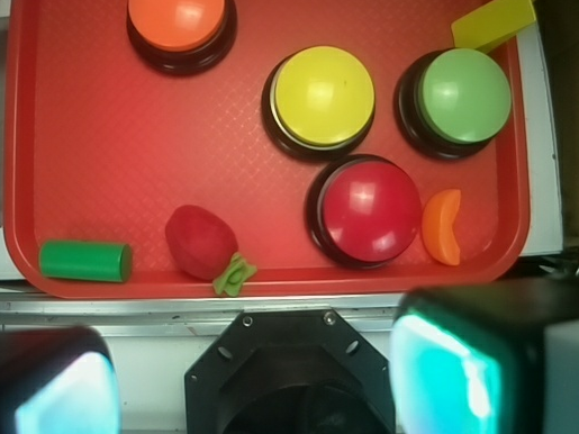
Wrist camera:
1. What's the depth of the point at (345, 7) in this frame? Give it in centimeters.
30.0 centimeters
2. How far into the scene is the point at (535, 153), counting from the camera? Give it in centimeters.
32.2 centimeters
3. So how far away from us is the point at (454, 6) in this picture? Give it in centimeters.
30.8 centimeters
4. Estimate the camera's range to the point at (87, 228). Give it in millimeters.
276 millimeters
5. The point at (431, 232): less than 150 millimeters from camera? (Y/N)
N
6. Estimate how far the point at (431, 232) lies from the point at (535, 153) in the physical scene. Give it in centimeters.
12.5 centimeters
